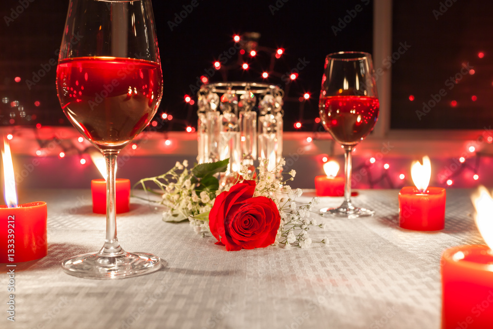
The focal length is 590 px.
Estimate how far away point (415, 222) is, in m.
0.56
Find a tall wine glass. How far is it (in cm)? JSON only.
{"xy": [348, 112], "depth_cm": 67.8}
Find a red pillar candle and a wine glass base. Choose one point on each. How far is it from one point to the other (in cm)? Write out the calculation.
Red pillar candle: pixel (421, 201), depth: about 56.5 cm
Wine glass base: pixel (112, 265), depth: about 44.1 cm
Difference across the image: about 27.2 cm
Depth difference = 56.5 - 44.1 = 12.4 cm
Distance = sqrt(difference across the image^2 + depth difference^2) = sqrt(27.2^2 + 12.4^2) = 29.9 cm
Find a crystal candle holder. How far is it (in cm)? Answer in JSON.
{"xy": [240, 124], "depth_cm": 82.8}
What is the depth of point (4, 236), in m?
0.46
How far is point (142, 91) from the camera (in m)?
0.46
